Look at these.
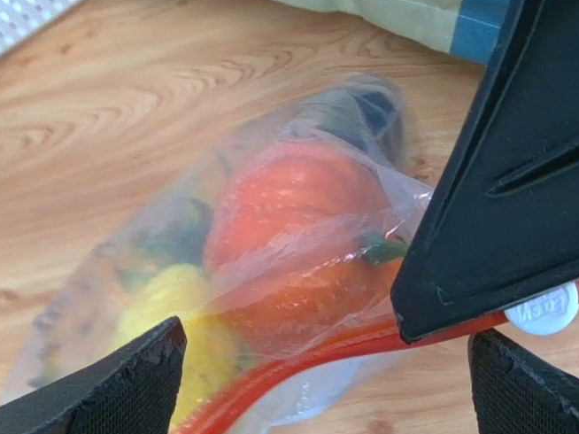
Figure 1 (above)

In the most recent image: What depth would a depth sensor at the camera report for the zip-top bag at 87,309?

approx. 382 mm

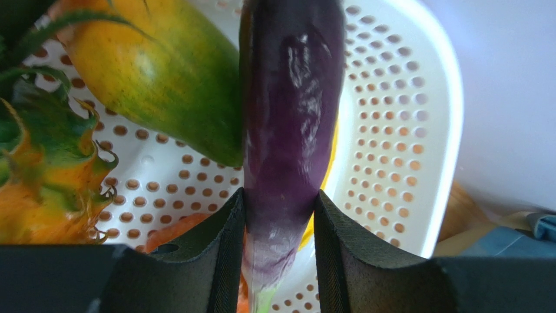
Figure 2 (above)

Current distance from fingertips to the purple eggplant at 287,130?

approx. 57 mm

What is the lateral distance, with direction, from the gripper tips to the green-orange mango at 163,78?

left 50 mm

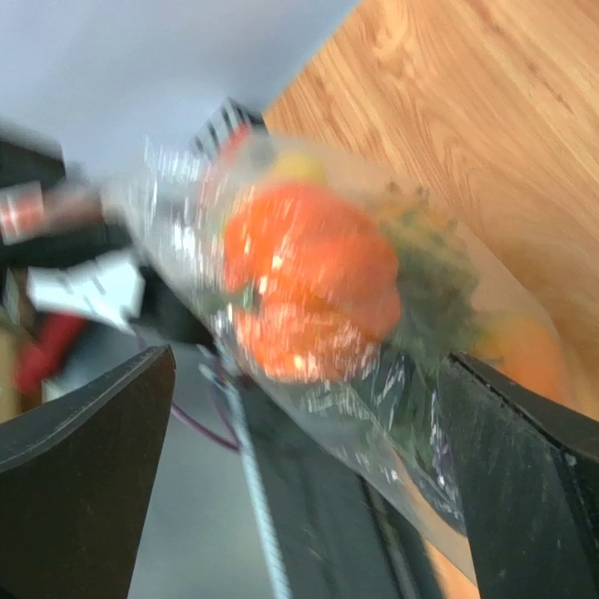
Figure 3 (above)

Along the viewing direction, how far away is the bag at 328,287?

approx. 191 mm

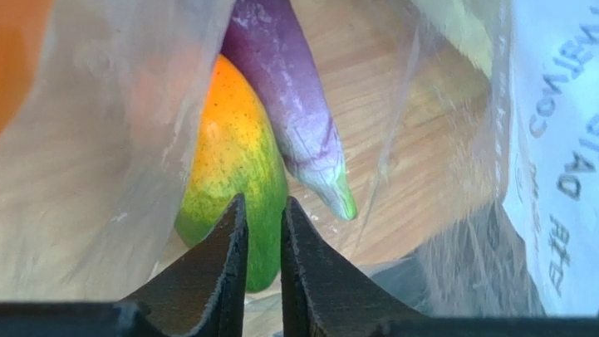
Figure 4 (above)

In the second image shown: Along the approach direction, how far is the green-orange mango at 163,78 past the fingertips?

approx. 21 mm

